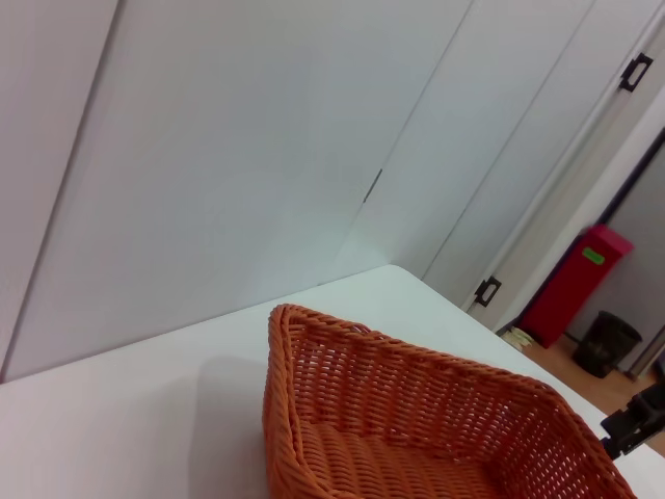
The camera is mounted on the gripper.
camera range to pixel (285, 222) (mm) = 596
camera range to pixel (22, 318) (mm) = 410
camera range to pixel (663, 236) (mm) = 3498
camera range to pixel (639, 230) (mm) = 3570
